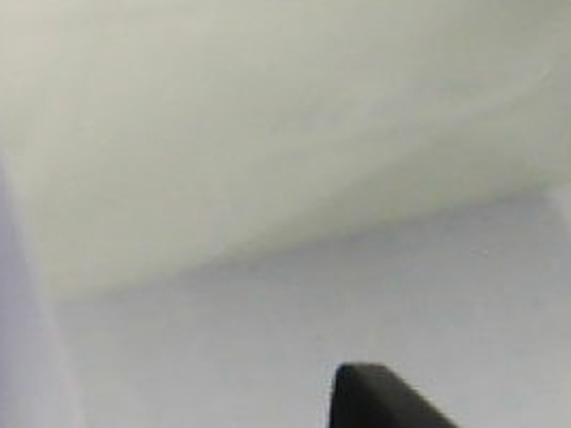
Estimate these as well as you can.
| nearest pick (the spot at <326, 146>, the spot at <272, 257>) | the spot at <326, 146> |
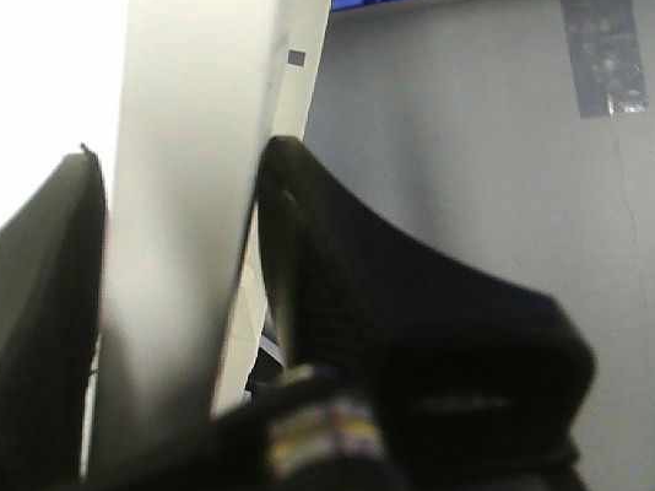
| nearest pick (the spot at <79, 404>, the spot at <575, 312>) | the spot at <79, 404> |
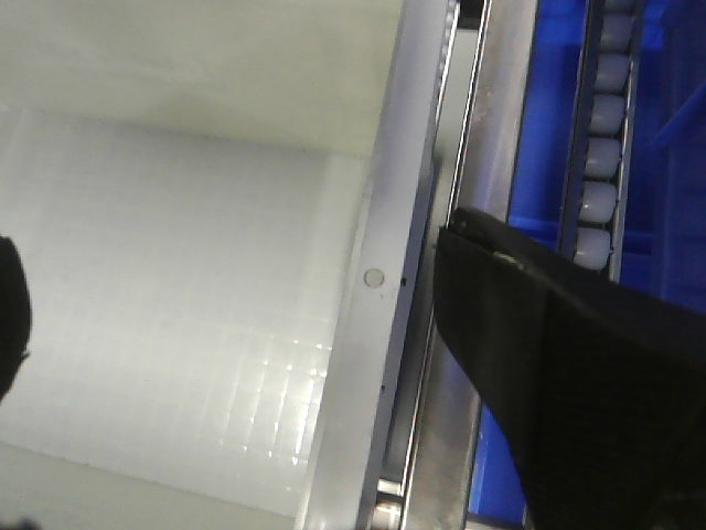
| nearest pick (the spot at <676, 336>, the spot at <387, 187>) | the spot at <676, 336> |
